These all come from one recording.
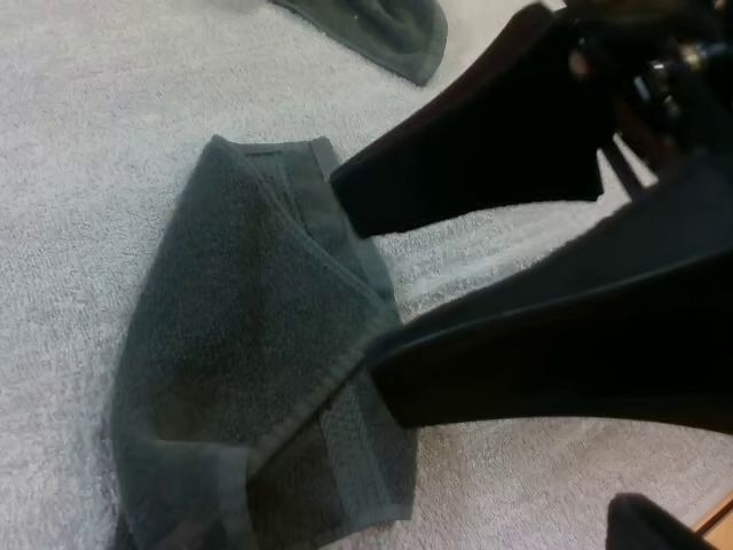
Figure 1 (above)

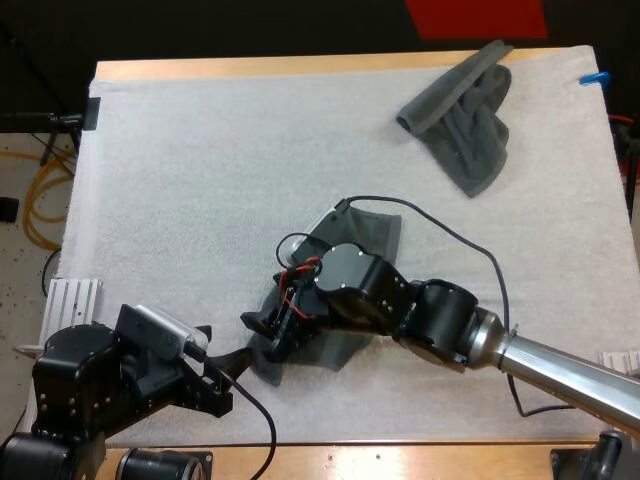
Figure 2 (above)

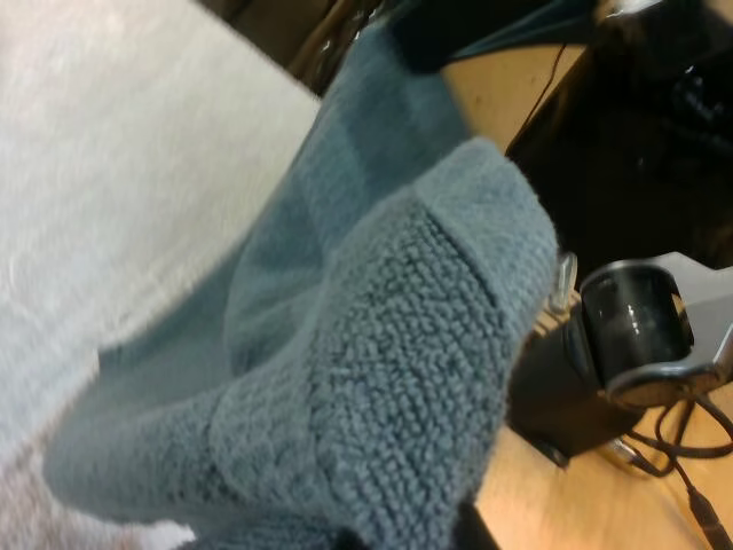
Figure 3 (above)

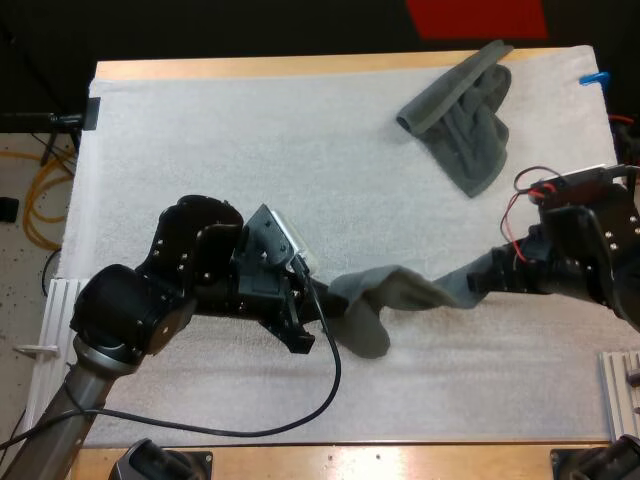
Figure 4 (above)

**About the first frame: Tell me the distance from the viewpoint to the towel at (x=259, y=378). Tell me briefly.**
Depth: 37.2 cm.

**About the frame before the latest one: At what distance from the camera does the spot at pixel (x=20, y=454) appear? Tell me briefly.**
Maybe 31.3 cm.

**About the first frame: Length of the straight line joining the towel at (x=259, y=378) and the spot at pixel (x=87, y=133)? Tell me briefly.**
Straight line: 17.2 cm.

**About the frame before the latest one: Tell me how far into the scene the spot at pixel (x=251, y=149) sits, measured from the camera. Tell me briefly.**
47.0 cm or so.

